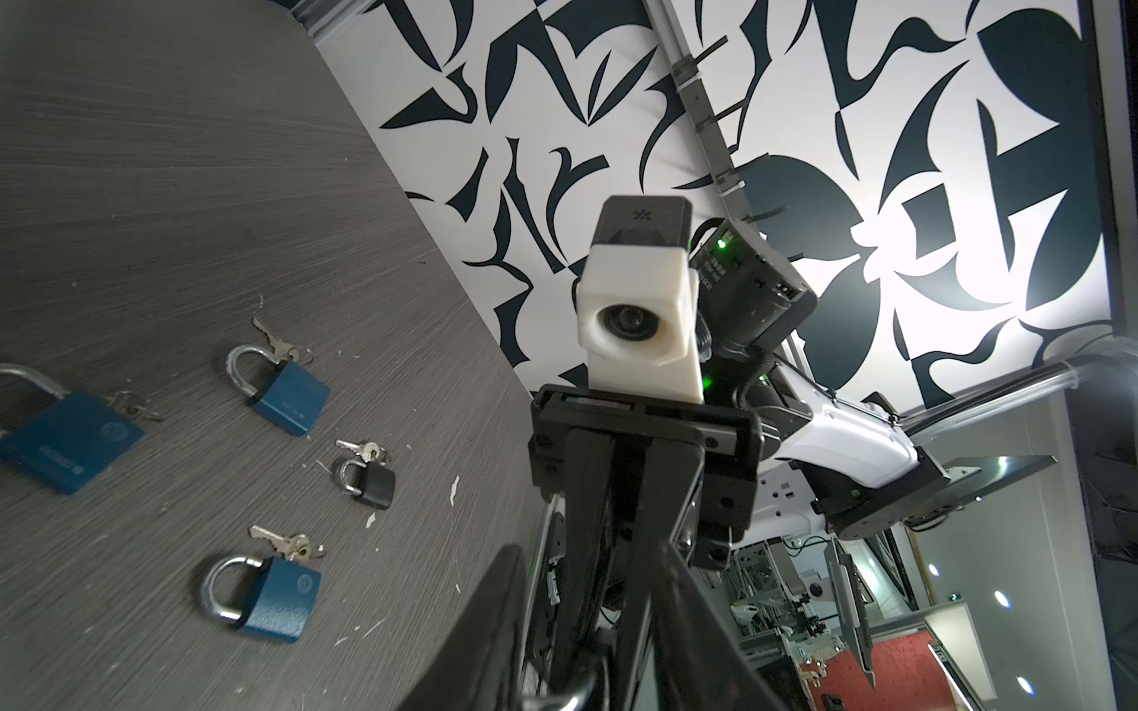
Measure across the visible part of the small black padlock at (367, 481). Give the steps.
Physical size: about 4.0 cm
Edge pixels: (360, 459), (375, 507)
Size in pixels = sqrt((375 - 360)^2 + (507 - 459)^2) = 50 px
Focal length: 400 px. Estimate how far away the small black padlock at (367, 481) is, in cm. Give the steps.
Depth = focal length * physical size / size in pixels = 400 * 4.0 / 50 = 32.0 cm
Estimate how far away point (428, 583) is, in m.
0.36
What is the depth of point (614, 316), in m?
0.12
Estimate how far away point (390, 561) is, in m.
0.33
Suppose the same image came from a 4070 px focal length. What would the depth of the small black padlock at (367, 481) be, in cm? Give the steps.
Depth = focal length * physical size / size in pixels = 4070 * 4.0 / 50 = 325.6 cm
